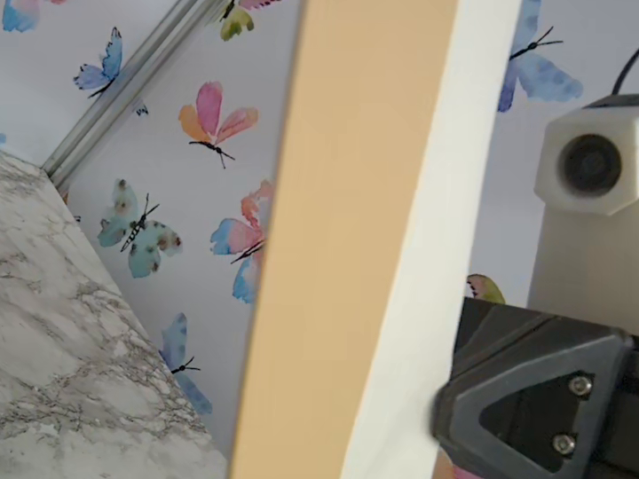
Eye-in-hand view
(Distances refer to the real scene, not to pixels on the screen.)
How far is the spot at (628, 209) away from the spot at (142, 10)? Round it. Reply in plain English.

Just about 73 centimeters.

How far apart, point to point, are the spot at (564, 357) and the spot at (49, 447)? Round it. Reply in plain English.

Best guess: 41 centimeters.

Tell me the distance from the viewpoint to the spot at (628, 209). Round it. Reply in plain English.

About 23 centimeters.

In this picture, how far from the camera is the spot at (131, 248)? Round it. Reply in plain English.

87 centimeters from the camera.

Depth ordering question: the spot at (49, 447) in front of the spot at (148, 256) relative to the camera?

yep

Is the spot at (564, 357) less than 50 centimeters out from the lens?

yep

